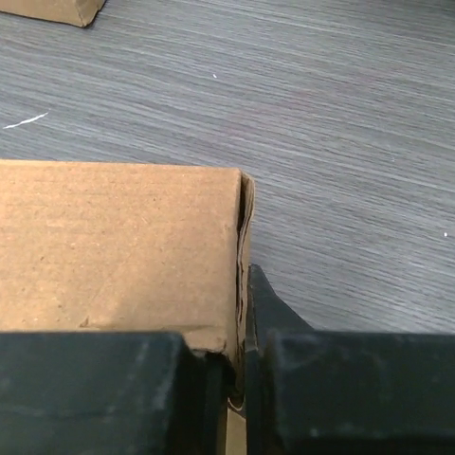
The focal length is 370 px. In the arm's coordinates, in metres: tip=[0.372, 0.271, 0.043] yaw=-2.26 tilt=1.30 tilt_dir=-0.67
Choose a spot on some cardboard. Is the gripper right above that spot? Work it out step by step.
Cardboard: at (77, 13)
Going straight down, the gripper lands at: (237, 271)
Offset right in the picture: about -0.102 m
Offset up in the picture: about 0.168 m
Picture right, in the arm's axes = (cos(yaw), sin(yaw)) = (cos(-2.26), sin(-2.26)) = (-0.636, -0.772)
Picture up, in the arm's axes = (-sin(yaw), cos(yaw)) = (0.772, -0.636)
Move = offset right * picture right + offset up * picture up = -0.102 * (-0.636, -0.772) + 0.168 * (0.772, -0.636) = (0.195, -0.028) m
Goal = tip + move = (0.372, 0.271) + (0.195, -0.028) = (0.567, 0.243) m
Length of the move = sqrt(0.195^2 + (-0.028)^2) = 0.197 m
Lined up (within 0.02 m)? 0.197 >= 0.02, so no
